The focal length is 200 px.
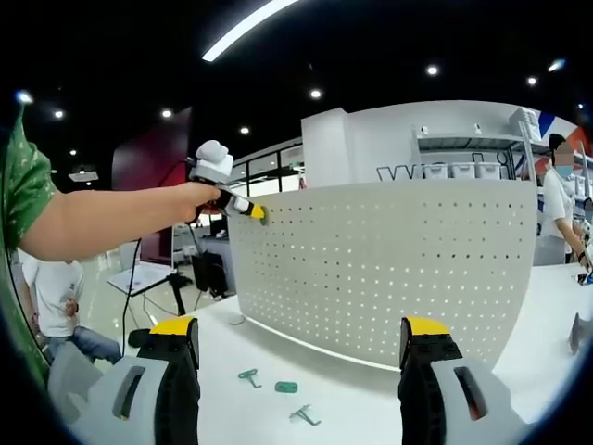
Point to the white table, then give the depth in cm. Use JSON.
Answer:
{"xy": [232, 343], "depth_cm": 43.3}

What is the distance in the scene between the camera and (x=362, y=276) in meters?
0.324

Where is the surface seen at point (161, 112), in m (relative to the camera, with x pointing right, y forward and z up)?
(-2.460, 2.367, 2.085)

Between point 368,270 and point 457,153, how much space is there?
2647mm

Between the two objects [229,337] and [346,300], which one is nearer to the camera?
[346,300]

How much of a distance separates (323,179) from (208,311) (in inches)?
97.06

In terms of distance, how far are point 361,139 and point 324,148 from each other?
22.86 inches

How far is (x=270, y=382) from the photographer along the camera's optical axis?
303 millimetres

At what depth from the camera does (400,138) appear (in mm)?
2237

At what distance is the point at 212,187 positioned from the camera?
33.4 cm

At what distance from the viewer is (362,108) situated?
248.1cm

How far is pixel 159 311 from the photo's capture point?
6.051 feet

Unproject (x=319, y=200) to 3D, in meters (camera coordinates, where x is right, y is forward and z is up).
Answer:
(0.036, 0.357, 0.053)

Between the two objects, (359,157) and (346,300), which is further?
(359,157)

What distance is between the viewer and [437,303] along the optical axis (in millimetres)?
245

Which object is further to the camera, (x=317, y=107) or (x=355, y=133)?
(x=317, y=107)

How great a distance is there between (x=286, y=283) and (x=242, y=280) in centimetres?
17.7

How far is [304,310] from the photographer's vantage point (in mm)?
415
